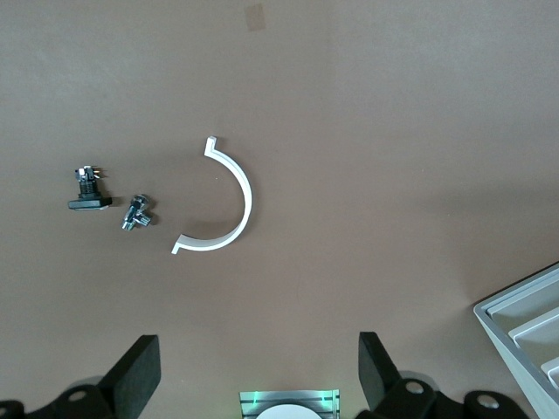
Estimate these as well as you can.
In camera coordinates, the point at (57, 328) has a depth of 24.2 inches.
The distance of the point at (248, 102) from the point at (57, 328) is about 21.1 inches.
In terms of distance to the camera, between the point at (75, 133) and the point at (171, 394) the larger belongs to the point at (171, 394).
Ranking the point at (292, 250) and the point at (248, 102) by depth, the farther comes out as the point at (292, 250).
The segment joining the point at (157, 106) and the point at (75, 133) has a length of 5.2 inches.
